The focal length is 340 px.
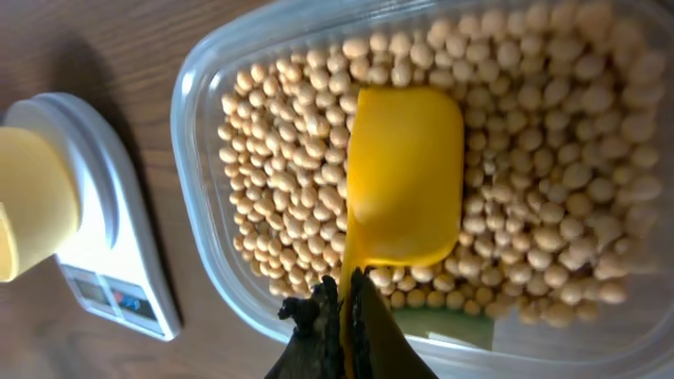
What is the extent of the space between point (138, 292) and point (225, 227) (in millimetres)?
204

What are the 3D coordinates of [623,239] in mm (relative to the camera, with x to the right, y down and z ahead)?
(75, 13, 87)

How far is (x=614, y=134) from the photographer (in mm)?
84

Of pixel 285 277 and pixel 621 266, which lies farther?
pixel 285 277

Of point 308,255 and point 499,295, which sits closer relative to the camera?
point 499,295

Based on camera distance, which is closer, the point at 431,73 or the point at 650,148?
the point at 650,148

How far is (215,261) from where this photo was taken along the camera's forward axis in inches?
5.60

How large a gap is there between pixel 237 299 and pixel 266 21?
0.106m

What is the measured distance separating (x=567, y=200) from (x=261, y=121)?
10.4 centimetres

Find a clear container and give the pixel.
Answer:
[200,95]

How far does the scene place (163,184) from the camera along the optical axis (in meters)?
0.264

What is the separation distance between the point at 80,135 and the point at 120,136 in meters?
0.030

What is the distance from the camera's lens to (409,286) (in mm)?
121

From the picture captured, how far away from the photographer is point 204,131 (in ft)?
0.438

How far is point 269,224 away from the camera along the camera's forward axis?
0.462ft

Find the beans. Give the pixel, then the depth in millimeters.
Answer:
(284, 158), 133 millimeters

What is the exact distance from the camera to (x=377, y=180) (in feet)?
0.340

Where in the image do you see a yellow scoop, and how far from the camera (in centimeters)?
(405,180), 10.2 centimeters

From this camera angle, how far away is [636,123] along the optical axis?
0.080 meters

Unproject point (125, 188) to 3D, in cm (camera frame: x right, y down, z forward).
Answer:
(-15.9, 0.1, 26.0)
